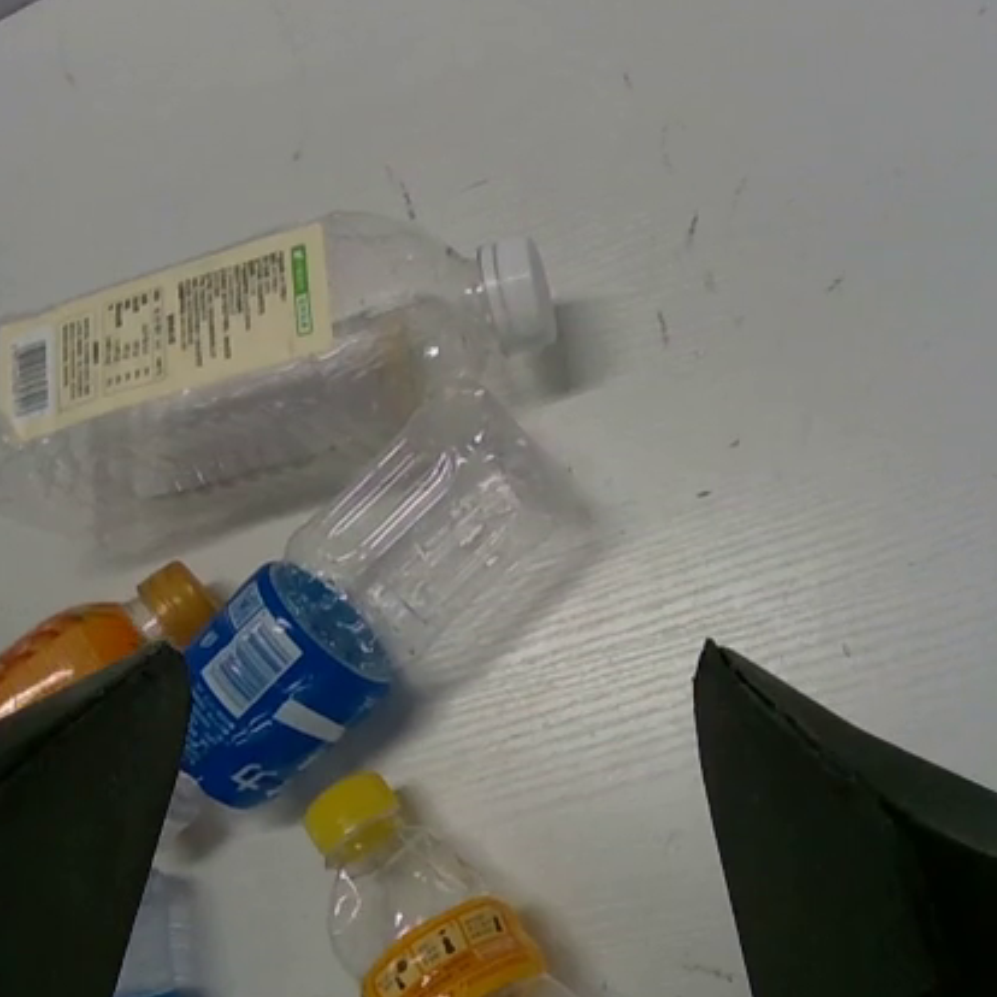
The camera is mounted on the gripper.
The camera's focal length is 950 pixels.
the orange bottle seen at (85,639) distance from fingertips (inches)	9.5
